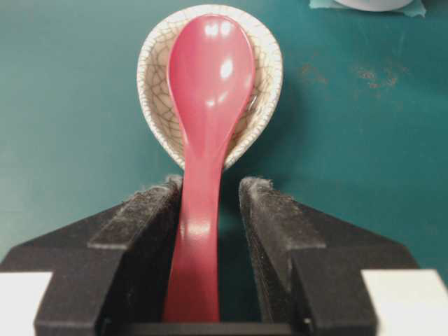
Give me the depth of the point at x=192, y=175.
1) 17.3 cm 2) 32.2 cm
1) 17.3 cm

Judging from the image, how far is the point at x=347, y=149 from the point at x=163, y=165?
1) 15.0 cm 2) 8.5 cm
2) 8.5 cm

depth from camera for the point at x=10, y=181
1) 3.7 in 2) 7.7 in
2) 7.7 in

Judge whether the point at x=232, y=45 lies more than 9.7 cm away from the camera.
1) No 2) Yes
2) Yes

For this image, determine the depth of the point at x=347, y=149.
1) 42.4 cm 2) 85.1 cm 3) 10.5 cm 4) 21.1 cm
4) 21.1 cm

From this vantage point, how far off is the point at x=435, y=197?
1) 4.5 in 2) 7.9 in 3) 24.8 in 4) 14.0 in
2) 7.9 in

